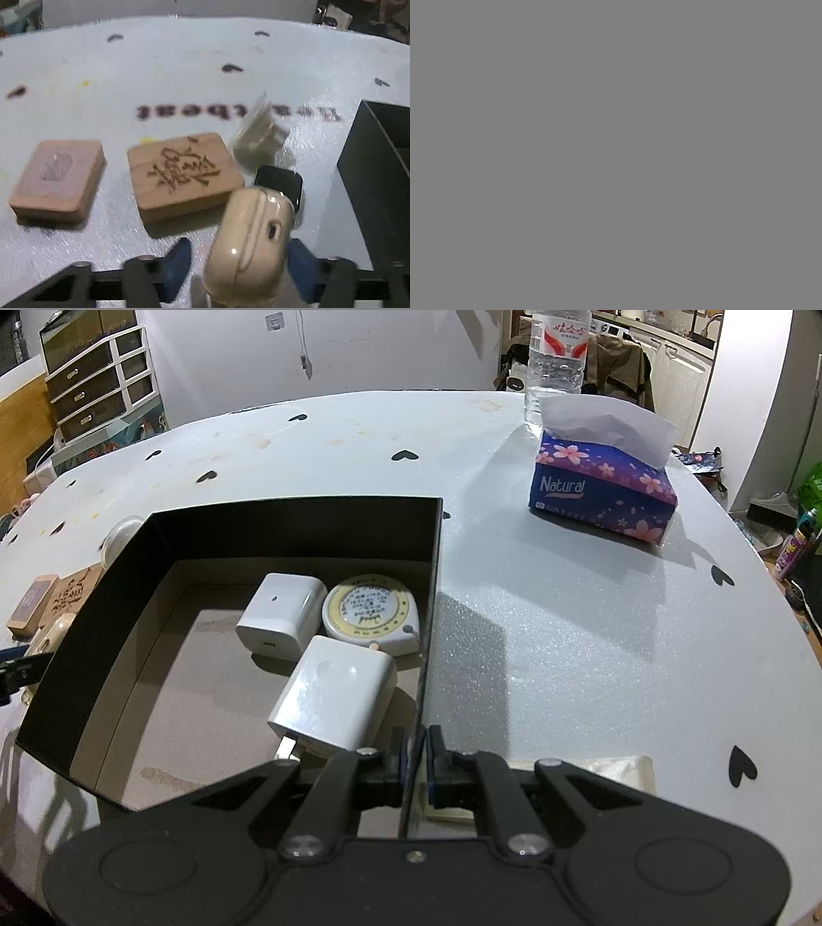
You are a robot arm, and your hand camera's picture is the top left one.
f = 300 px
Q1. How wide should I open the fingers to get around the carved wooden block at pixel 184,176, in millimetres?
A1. 76 millimetres or so.

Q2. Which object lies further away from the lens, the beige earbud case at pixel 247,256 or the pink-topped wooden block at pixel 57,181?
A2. The pink-topped wooden block, it's more distant.

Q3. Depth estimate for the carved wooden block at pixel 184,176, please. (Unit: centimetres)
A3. The carved wooden block at pixel 184,176 sits about 20.1 centimetres away.

